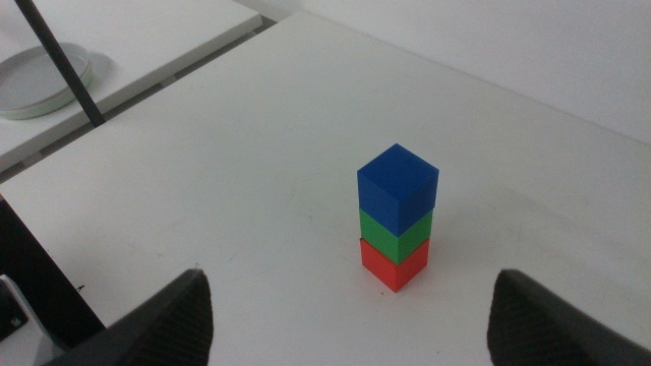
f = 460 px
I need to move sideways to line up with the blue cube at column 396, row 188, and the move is 50 millimeters to the right.
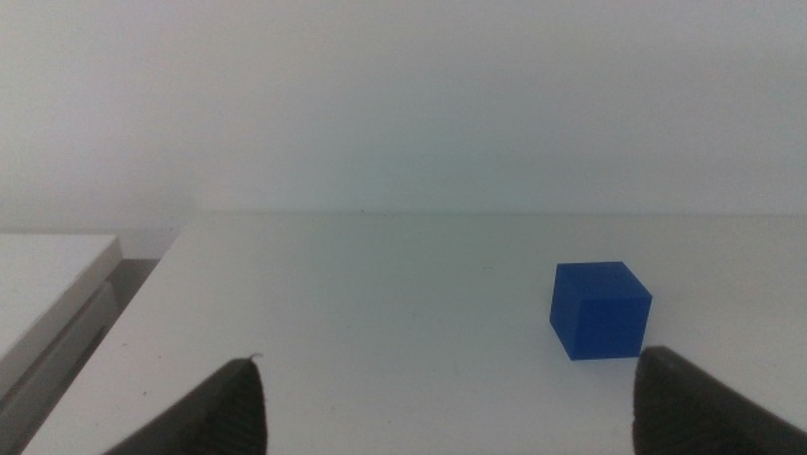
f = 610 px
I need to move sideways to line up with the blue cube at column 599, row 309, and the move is 113 millimeters to the right.
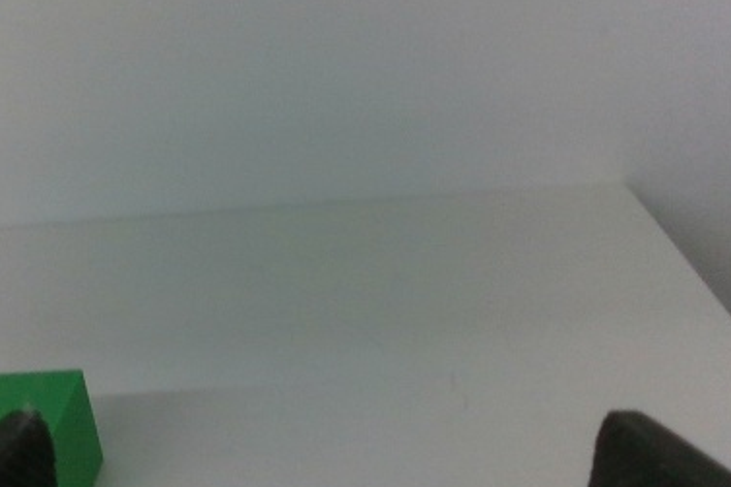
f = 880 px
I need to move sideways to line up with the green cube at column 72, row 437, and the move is 94 millimeters to the left.
